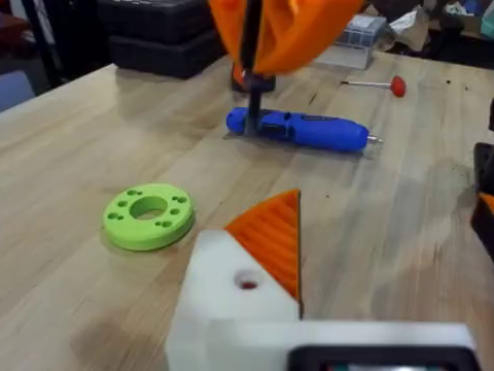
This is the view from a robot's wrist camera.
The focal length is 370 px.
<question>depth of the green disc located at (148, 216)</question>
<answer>It's about 40.5 centimeters away.</answer>
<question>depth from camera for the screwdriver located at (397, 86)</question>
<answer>The screwdriver located at (397, 86) sits about 71.0 centimeters away.</answer>
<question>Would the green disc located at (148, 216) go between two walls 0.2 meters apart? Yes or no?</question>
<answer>Yes</answer>
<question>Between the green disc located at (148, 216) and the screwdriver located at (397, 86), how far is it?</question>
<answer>My estimate is 51.6 centimeters.</answer>
